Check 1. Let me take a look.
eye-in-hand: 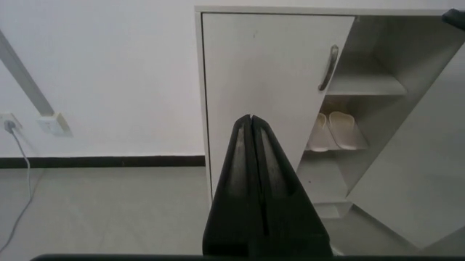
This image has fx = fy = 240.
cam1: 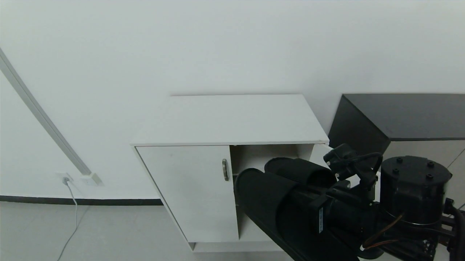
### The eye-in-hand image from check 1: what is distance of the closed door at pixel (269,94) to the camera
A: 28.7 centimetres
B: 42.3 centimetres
B

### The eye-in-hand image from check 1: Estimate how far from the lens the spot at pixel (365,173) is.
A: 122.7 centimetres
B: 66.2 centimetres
B

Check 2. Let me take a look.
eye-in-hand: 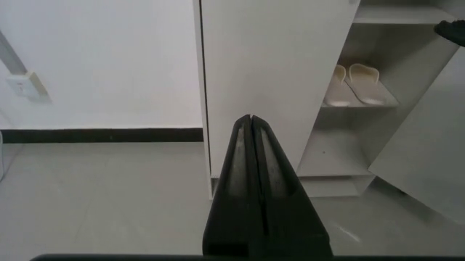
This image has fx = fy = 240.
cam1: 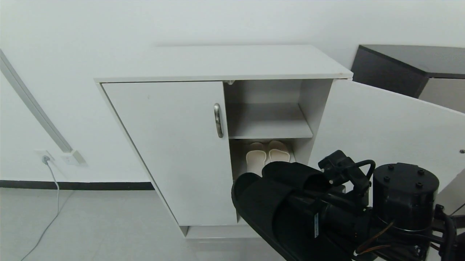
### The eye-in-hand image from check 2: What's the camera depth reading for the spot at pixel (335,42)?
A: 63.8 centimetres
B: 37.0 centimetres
B

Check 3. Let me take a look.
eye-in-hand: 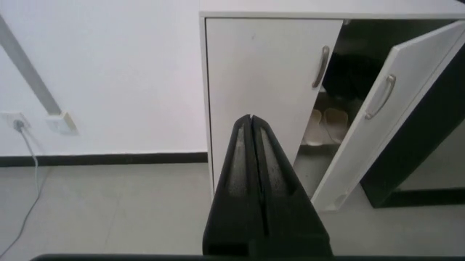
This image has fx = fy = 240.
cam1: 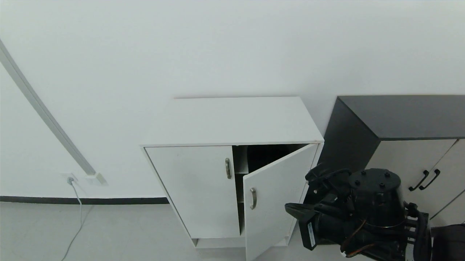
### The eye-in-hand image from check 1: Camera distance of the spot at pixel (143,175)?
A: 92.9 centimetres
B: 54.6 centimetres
A

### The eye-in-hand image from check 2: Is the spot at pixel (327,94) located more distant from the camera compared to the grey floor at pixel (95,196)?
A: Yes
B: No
B

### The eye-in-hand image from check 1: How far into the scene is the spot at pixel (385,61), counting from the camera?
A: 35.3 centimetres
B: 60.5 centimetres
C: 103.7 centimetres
B

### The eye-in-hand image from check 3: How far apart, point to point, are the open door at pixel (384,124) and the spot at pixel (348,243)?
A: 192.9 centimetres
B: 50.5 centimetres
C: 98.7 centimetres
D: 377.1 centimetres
B

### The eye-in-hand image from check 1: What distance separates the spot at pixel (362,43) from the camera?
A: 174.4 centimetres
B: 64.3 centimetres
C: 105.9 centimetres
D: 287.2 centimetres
B

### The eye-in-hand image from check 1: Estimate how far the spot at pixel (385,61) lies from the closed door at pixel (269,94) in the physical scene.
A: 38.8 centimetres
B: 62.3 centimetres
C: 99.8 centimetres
A

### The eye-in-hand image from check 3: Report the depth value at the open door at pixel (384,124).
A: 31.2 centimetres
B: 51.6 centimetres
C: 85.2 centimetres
B

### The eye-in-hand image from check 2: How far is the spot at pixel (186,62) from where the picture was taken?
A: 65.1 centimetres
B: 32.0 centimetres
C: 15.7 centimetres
A

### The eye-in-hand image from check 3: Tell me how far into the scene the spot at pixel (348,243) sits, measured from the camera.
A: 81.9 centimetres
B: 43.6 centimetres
A

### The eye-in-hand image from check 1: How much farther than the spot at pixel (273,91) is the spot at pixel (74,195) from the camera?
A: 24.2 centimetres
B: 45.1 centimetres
B

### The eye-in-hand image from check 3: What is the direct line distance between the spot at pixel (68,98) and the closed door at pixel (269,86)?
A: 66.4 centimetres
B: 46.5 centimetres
A

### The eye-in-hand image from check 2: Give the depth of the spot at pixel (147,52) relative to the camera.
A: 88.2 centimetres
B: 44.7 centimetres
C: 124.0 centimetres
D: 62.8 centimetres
D

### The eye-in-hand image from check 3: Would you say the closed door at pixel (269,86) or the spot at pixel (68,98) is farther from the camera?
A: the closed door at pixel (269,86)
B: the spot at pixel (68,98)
B

